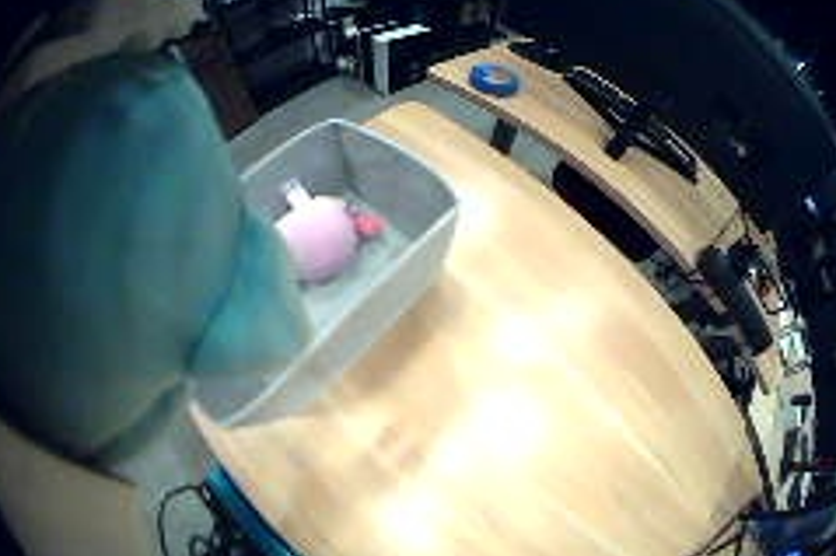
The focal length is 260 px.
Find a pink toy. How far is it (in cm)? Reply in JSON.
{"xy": [323, 229], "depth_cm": 32.5}
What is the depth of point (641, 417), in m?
0.33
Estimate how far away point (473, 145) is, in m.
0.52
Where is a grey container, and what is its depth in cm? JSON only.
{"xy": [337, 159], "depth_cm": 36.8}
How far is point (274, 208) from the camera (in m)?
0.34
